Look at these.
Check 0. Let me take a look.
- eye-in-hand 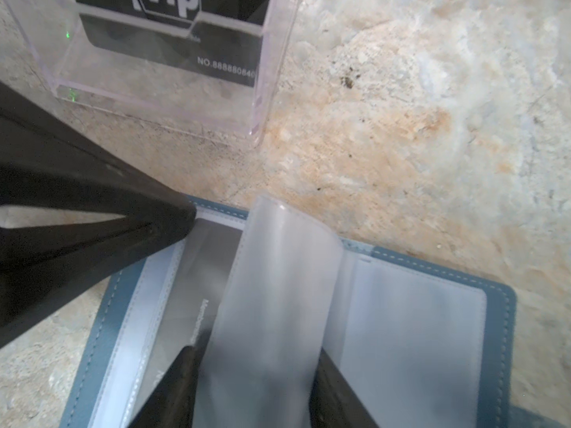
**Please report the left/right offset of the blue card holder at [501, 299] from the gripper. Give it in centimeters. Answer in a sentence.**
The left/right displacement of the blue card holder at [501, 299] relative to the tool tip is 10.1 cm to the right.

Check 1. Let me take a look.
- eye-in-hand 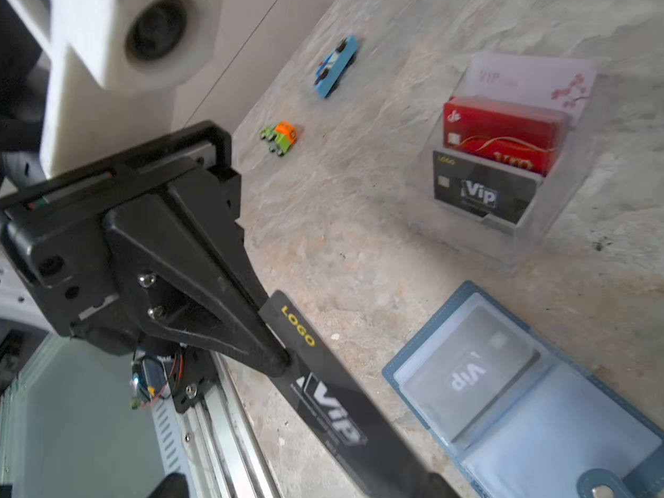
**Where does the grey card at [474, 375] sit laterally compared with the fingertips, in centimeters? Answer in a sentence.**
The left/right gap between the gripper fingers and the grey card at [474, 375] measures 13.5 cm to the right.

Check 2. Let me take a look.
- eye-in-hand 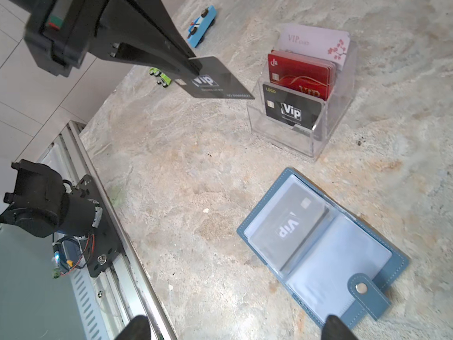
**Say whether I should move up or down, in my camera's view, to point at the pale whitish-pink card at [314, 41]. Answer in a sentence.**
In the camera picture, the jaws need to travel toward the pale whitish-pink card at [314, 41] by going up.

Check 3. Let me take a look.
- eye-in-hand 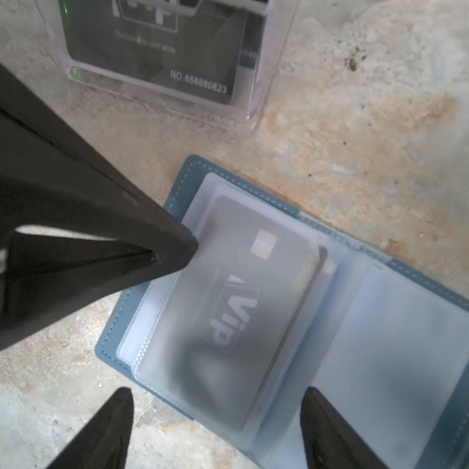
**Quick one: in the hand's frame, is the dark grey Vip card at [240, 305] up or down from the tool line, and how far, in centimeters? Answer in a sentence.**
Seen from the wrist camera, the dark grey Vip card at [240, 305] sits off the gripper axis vertically, at 1.5 cm up.

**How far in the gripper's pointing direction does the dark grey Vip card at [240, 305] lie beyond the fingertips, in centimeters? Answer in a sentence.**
Moving straight along its axis, the tool tip reaches the level of the dark grey Vip card at [240, 305] after 3.3 cm.

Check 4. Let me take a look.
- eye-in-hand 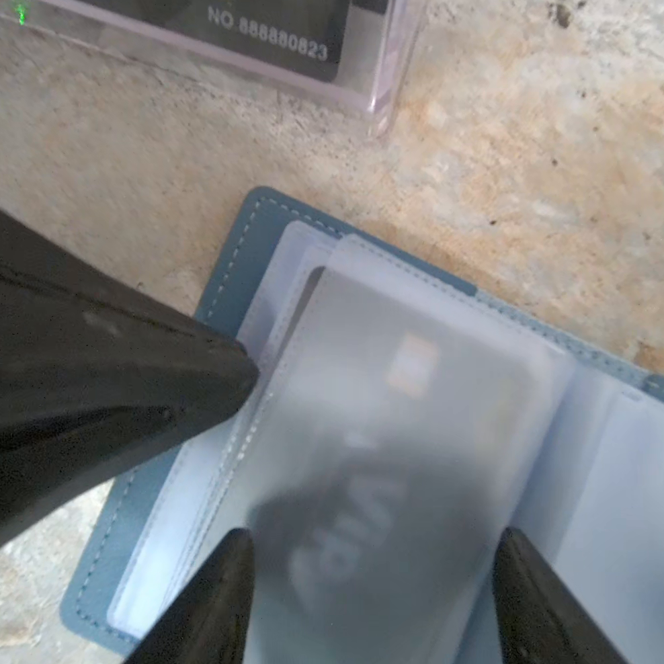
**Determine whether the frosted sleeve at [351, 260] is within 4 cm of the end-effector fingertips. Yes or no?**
no

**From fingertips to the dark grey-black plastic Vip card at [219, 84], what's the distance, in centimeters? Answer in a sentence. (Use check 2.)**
The Euclidean distance from the gripper fingertips to the dark grey-black plastic Vip card at [219, 84] is 18.1 cm.

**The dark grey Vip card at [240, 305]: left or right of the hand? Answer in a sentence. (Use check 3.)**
With the gripper as reference, the dark grey Vip card at [240, 305] sits to the right.

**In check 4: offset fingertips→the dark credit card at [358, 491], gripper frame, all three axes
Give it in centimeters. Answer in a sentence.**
Relative to the gripper's fingertips, the dark credit card at [358, 491] is positioned 0.1 cm to the left, 0.9 cm up and 0.8 cm forward.

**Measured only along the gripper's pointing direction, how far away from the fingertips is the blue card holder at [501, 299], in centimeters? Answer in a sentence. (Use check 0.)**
In the gripper's forward direction, the gap from the tips to the blue card holder at [501, 299] measures 1.6 cm.

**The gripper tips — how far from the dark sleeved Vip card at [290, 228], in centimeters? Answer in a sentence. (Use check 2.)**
The distance from the fingertips to the dark sleeved Vip card at [290, 228] is 22.1 cm.

